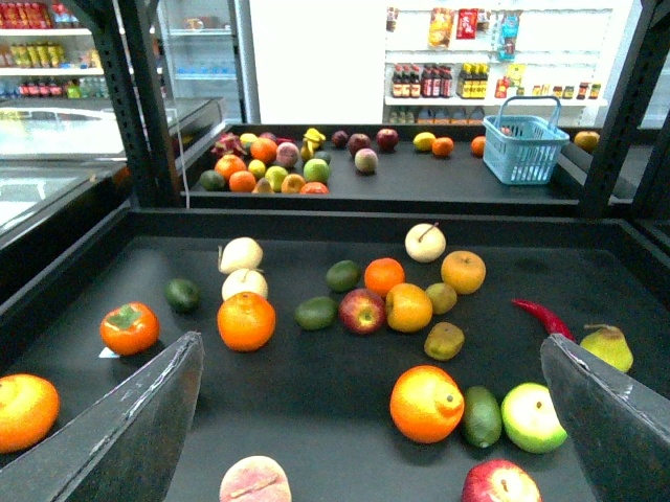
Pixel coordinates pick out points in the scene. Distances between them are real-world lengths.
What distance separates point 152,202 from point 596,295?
3.417 feet

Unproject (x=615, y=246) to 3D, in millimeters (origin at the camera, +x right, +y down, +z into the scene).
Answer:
(651, -23, 962)

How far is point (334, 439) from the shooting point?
0.569 m

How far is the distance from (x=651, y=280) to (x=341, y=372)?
2.214ft

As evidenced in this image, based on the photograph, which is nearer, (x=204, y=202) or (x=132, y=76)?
(x=132, y=76)

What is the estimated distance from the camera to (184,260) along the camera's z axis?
0.956 m

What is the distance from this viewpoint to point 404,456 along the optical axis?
0.545 m

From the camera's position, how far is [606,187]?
979 millimetres

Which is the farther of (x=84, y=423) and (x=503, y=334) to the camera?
(x=503, y=334)

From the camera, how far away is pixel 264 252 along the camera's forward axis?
38.78 inches

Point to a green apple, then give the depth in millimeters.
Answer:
(534, 417), 536 millimeters

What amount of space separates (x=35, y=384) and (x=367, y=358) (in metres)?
0.483

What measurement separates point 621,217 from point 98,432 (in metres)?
1.258

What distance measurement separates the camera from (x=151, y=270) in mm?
928

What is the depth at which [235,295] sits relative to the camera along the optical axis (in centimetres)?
70.4

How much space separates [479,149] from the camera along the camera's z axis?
1.708 meters

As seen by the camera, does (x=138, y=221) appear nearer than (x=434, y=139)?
Yes

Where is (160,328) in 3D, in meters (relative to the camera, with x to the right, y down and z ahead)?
(-0.320, 0.134, 0.762)
